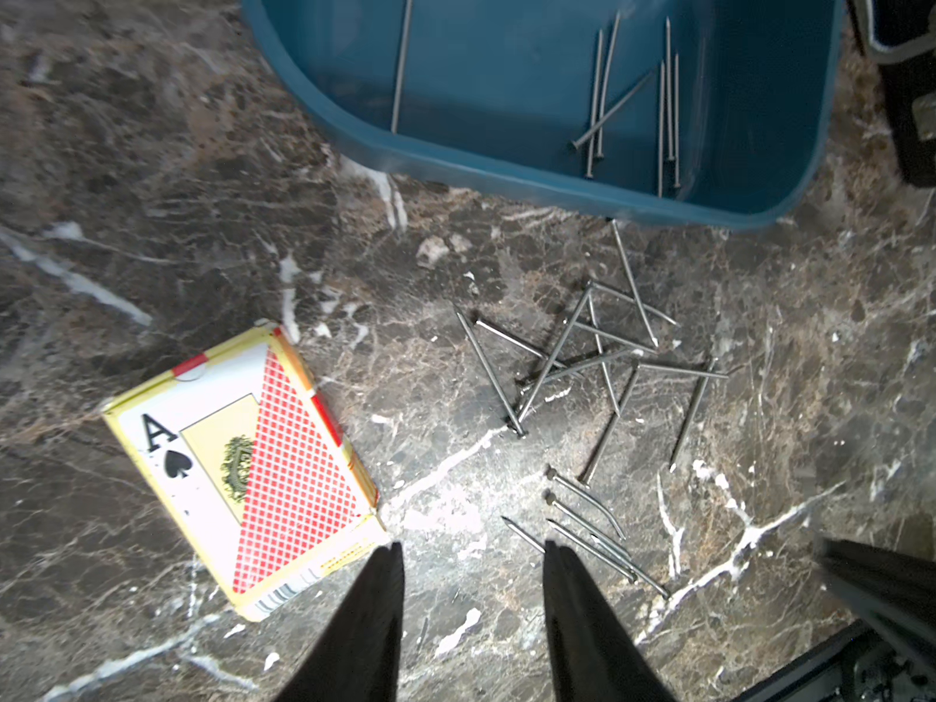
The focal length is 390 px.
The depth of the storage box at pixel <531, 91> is 8 inches.
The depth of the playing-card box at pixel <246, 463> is 6 inches.
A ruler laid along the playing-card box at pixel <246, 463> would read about 4 inches.
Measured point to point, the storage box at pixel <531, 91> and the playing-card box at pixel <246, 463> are 8 inches apart.
